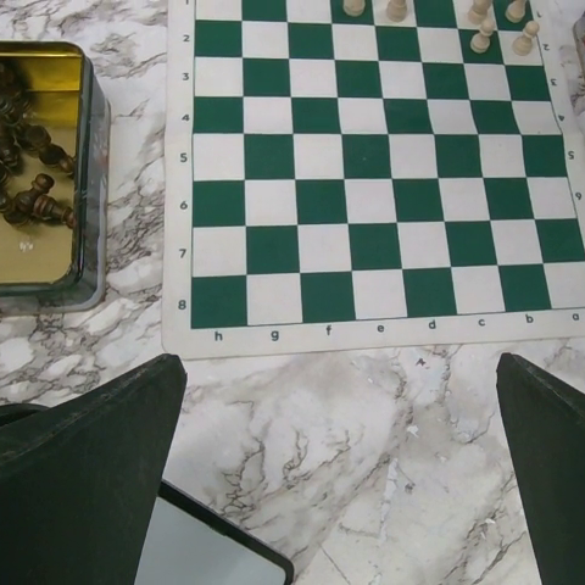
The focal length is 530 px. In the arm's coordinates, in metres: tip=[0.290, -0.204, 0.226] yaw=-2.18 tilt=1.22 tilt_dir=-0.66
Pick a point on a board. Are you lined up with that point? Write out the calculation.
Board: at (383, 224)
Where the gripper would land, going straight down: (308, 436)
Error right in the picture ≈ 0.050 m
Error up in the picture ≈ 0.153 m
Picture right, in the arm's axes = (cos(yaw), sin(yaw)) = (cos(-2.18), sin(-2.18)) = (-0.572, -0.820)
Picture up, in the arm's axes = (-sin(yaw), cos(yaw)) = (0.820, -0.572)
Move = error right × picture right + error up × picture up = 0.050 × (-0.572, -0.820) + 0.153 × (0.820, -0.572) = (0.097, -0.129) m
Target = tip + move = (0.290, -0.204) + (0.097, -0.129) = (0.387, -0.333) m
Distance to move = √(0.097² + (-0.129)²) = 0.161 m
Lined up (within 0.02 m)? 0.161 ≥ 0.02, so no
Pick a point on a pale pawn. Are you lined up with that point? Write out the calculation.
Pale pawn: at (522, 43)
Where the gripper would land, going straight down: (308, 436)
Error right in the picture ≈ 0.173 m
Error up in the picture ≈ 0.332 m
Picture right, in the arm's axes = (cos(yaw), sin(yaw)) = (cos(-2.18), sin(-2.18)) = (-0.572, -0.820)
Picture up, in the arm's axes = (-sin(yaw), cos(yaw)) = (0.820, -0.572)
Move = error right × picture right + error up × picture up = 0.173 × (-0.572, -0.820) + 0.332 × (0.820, -0.572) = (0.173, -0.332) m
Target = tip + move = (0.290, -0.204) + (0.173, -0.332) = (0.463, -0.536) m
Distance to move = √(0.173² + (-0.332)²) = 0.374 m
Lined up (within 0.02 m)? 0.374 ≥ 0.02, so no
